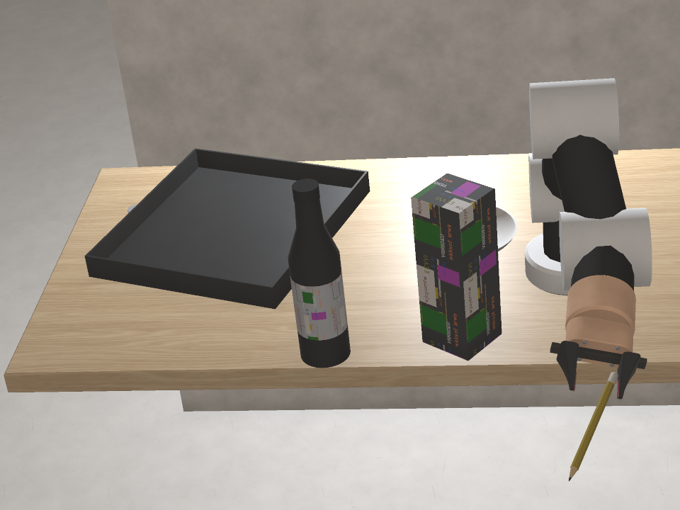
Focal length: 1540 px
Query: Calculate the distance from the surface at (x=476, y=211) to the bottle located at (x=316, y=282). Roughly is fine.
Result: 0.2 m.
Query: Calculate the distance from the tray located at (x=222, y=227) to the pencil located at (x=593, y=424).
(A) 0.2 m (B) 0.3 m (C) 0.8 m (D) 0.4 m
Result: (C)
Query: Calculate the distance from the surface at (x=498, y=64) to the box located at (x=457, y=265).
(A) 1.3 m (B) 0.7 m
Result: (B)
